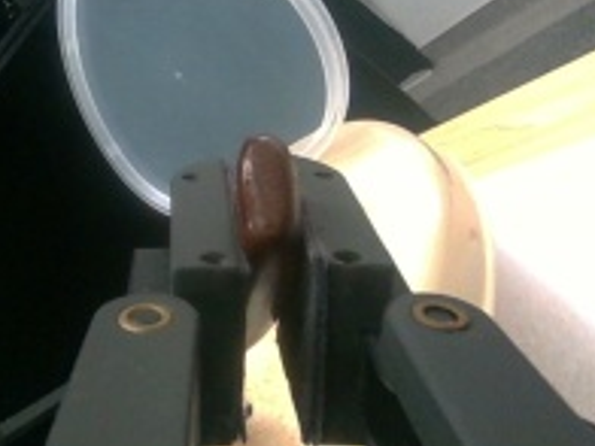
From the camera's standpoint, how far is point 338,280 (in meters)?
0.080

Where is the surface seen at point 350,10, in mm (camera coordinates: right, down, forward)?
(161, -657, 2046)

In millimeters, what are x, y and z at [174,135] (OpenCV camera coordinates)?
(-57, -41, 298)

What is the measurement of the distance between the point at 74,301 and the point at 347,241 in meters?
1.301

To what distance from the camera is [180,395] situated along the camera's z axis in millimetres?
60

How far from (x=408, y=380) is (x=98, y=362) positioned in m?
0.030

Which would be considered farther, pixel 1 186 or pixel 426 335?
pixel 1 186

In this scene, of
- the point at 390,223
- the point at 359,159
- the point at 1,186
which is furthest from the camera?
the point at 1,186

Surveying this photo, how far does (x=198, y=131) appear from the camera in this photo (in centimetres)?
28.8

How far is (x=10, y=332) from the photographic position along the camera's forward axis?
47.29 inches

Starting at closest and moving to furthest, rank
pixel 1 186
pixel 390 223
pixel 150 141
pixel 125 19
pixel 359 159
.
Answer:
pixel 390 223 < pixel 359 159 < pixel 125 19 < pixel 150 141 < pixel 1 186

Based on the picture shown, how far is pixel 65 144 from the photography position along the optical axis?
1.361 metres

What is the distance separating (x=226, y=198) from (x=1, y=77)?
1.381m

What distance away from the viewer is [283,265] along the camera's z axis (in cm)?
9.2

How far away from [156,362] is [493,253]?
15.1cm

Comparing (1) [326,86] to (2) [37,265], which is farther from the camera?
(2) [37,265]

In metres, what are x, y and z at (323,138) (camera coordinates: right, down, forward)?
(0.009, -0.030, 0.236)

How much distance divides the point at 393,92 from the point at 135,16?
5.992 feet

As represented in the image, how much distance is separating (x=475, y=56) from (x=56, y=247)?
1369mm

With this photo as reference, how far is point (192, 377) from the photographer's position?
0.208 ft

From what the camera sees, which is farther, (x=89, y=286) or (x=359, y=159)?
(x=89, y=286)

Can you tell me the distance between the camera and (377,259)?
0.270 ft

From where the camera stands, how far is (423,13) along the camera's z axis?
204.5cm
